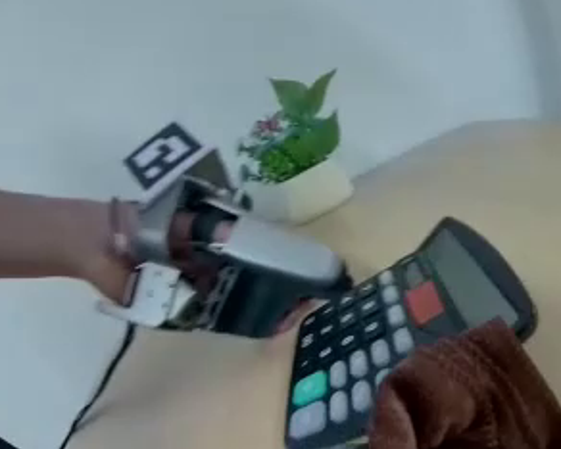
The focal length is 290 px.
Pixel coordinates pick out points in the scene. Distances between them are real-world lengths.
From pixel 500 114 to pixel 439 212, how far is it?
732 mm

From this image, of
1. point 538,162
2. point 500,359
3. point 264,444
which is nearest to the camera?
point 500,359

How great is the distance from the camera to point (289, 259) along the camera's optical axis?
19.0cm

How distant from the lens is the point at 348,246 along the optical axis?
326mm

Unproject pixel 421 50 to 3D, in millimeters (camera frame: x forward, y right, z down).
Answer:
(636, 304, -451)

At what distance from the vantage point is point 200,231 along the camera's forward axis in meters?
0.210

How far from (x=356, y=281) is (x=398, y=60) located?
617 mm

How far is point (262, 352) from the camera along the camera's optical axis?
9.21 inches

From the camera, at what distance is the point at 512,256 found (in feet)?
0.544

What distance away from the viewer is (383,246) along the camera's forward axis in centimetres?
28.2

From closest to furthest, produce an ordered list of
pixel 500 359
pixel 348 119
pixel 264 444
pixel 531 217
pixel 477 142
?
pixel 500 359 → pixel 264 444 → pixel 531 217 → pixel 477 142 → pixel 348 119

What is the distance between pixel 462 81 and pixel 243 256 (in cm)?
80.5

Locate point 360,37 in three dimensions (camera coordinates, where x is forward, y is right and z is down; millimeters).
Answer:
(609, 142, -425)

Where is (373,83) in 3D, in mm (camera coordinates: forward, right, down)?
(635, 188, -331)

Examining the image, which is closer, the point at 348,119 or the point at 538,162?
the point at 538,162

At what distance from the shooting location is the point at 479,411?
0.071 metres

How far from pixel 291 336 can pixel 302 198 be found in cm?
29.9

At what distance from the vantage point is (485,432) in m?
0.067

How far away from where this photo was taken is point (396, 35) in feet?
2.032

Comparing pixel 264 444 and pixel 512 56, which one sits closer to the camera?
pixel 264 444

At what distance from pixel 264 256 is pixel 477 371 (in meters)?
0.142

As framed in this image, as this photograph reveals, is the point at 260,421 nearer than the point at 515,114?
Yes

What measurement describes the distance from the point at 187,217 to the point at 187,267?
0.035 meters
